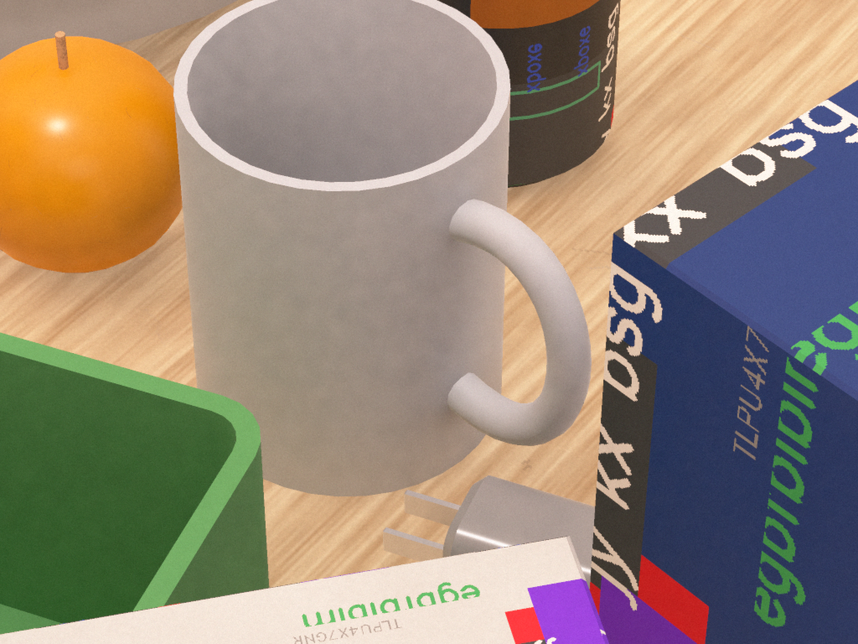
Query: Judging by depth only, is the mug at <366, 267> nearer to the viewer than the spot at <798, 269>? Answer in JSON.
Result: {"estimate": false}
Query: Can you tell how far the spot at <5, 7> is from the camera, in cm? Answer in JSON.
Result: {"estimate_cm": 76.8}
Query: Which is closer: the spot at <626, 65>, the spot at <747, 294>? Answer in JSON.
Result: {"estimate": "spot at <747, 294>"}
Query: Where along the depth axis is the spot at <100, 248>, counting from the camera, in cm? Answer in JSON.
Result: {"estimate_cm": 66.7}
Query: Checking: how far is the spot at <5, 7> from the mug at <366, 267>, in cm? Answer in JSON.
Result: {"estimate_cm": 22.7}
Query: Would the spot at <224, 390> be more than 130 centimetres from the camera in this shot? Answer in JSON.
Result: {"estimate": false}
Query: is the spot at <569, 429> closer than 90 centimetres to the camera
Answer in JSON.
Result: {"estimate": true}
